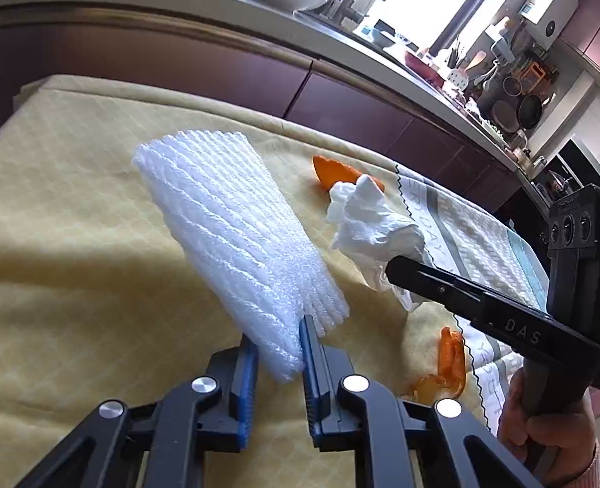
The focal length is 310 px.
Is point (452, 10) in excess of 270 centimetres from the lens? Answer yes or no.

no

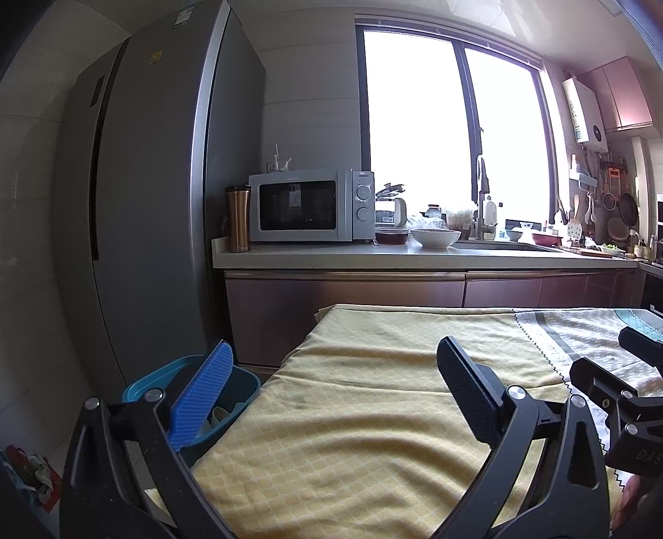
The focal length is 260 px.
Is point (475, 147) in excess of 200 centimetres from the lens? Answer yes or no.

no

